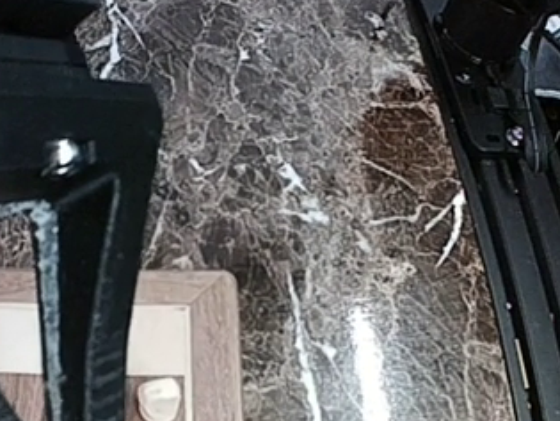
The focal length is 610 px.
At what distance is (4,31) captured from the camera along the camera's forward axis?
0.255 feet

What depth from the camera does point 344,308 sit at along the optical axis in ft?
1.051

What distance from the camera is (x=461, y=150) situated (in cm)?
38.8

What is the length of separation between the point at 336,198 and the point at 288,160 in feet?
0.118

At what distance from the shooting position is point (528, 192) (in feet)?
1.249

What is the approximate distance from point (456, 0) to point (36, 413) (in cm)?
35.8

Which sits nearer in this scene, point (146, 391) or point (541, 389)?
point (146, 391)

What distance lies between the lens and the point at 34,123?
0.265 ft

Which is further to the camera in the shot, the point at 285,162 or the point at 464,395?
the point at 285,162

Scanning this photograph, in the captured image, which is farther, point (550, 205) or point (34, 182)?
point (550, 205)

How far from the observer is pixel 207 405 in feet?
0.850

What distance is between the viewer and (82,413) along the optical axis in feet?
0.287

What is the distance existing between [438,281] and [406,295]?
2.3 centimetres

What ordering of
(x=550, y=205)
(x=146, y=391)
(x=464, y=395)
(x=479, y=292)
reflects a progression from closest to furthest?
(x=146, y=391) < (x=464, y=395) < (x=479, y=292) < (x=550, y=205)

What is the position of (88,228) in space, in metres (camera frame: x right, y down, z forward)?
(-0.031, 0.003, 0.095)

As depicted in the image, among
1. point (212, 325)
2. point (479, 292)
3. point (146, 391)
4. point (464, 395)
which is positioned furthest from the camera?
point (479, 292)

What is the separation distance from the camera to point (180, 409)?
0.256 meters

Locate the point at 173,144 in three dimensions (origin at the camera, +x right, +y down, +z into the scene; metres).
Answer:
(-0.062, -0.038, 0.351)

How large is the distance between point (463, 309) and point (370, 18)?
22.4cm

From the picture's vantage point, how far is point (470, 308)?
0.333m

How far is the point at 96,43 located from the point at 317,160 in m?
0.164

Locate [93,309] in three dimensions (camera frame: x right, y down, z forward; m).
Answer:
(-0.029, 0.016, 0.092)

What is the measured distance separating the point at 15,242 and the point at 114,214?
237 mm
